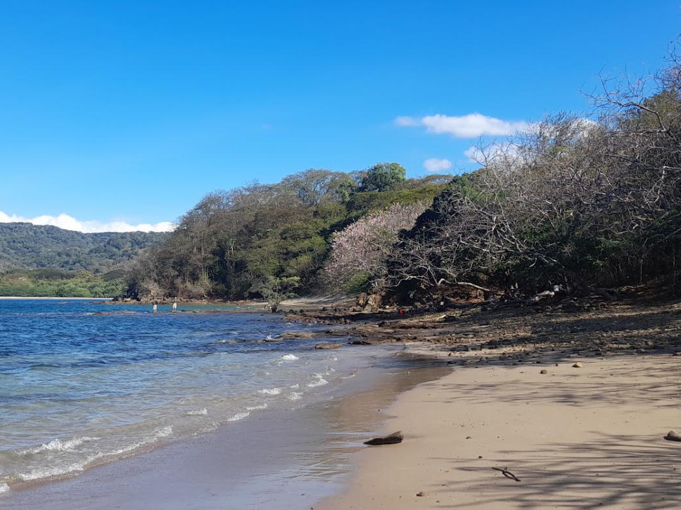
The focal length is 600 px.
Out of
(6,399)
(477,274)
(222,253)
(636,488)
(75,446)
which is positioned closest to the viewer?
(636,488)

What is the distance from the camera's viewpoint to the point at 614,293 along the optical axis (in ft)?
61.9

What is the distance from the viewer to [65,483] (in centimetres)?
540

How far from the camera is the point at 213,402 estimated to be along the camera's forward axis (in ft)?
31.1

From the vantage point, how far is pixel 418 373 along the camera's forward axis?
36.9 ft

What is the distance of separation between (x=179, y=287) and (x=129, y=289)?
36.7ft

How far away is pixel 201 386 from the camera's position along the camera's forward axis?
11.2m

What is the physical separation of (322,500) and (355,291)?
36063 millimetres

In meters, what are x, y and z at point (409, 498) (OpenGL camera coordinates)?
(0.49, -1.73, -4.26)

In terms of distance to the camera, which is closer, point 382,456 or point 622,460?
point 622,460

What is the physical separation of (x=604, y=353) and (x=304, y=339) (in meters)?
11.5

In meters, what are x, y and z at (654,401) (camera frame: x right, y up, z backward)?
(3.42, -1.59, -6.59)

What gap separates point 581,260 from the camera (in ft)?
61.5

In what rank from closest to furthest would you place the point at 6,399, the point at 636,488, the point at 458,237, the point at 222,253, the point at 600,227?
1. the point at 636,488
2. the point at 6,399
3. the point at 600,227
4. the point at 458,237
5. the point at 222,253

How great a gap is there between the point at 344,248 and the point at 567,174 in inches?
1043

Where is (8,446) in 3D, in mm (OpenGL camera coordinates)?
(-3830, -2219, -6848)

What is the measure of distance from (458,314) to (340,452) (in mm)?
17723

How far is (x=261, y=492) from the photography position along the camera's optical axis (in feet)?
15.5

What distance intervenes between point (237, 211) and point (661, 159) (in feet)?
219

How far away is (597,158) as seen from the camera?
52.6 feet

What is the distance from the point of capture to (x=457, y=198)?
2747 cm

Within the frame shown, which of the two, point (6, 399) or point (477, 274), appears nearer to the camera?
point (6, 399)

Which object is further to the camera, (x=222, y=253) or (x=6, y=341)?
(x=222, y=253)
